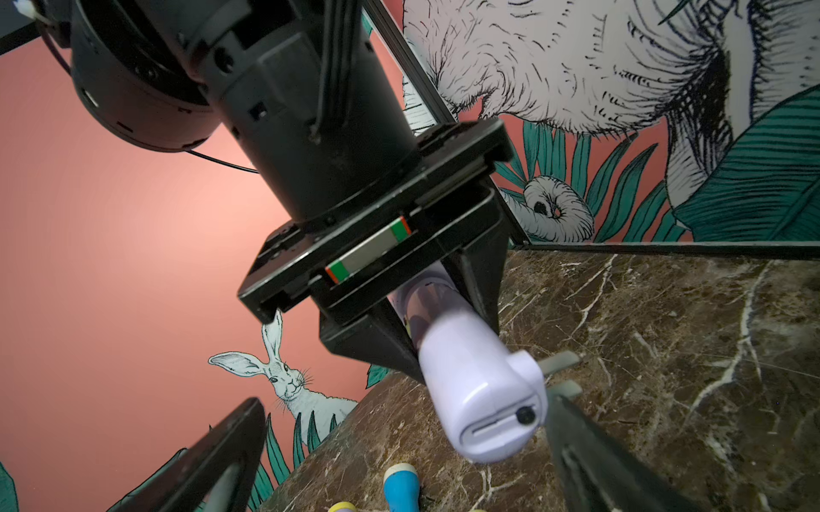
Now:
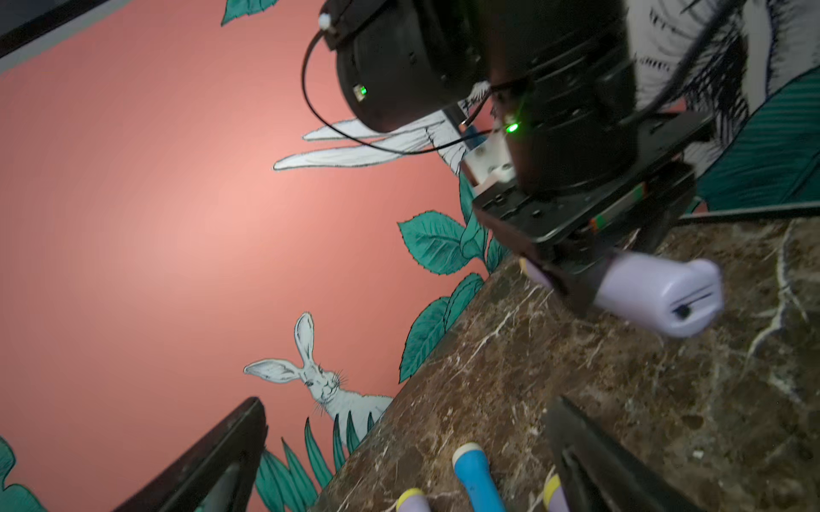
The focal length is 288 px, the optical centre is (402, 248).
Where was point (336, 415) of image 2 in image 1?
[298, 414]
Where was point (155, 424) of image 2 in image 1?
[117, 405]
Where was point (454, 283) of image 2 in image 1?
hidden
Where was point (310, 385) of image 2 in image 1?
[274, 382]
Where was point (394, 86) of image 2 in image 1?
moved
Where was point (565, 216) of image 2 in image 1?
moved
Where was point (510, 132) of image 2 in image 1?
moved
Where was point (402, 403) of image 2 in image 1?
[363, 409]
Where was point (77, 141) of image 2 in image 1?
[63, 126]
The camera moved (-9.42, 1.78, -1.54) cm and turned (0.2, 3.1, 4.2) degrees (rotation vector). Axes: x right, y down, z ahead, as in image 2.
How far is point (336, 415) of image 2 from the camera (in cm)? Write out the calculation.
Match in image 1: (298, 414)
Lens distortion: small, but non-square pixels can throw off triangulation
Depth ≈ 65.8 cm
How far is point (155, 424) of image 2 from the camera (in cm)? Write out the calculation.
Match in image 1: (117, 405)
Lens distortion: small, but non-square pixels can throw off triangulation
Depth ≈ 54.3 cm
